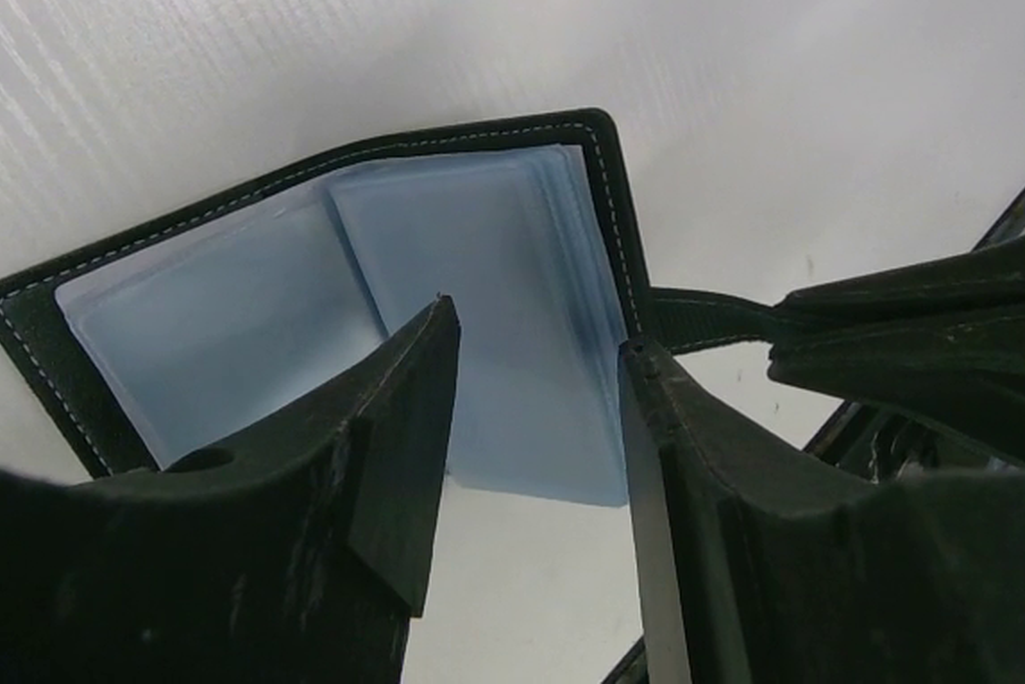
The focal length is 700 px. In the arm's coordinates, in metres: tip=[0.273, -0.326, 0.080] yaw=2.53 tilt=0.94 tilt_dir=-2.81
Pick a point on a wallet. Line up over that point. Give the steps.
Wallet: pixel (158, 339)
Where the gripper would land: (507, 338)
Gap right in the picture ≈ -0.064 m
Gap up in the picture ≈ 0.002 m
Picture right, in the arm's axes = (cos(yaw), sin(yaw)) = (cos(2.53), sin(2.53)) = (-0.819, 0.574)
Picture up, in the arm's axes = (-sin(yaw), cos(yaw)) = (-0.574, -0.819)
Move = gap right × picture right + gap up × picture up = -0.064 × (-0.819, 0.574) + 0.002 × (-0.574, -0.819) = (0.051, -0.038) m
Goal = tip + move = (0.273, -0.326) + (0.051, -0.038) = (0.324, -0.364) m
Length of the move = √(0.051² + (-0.038)²) = 0.064 m
Already lined up (within 0.02 m)? 0.064 ≥ 0.02, so no
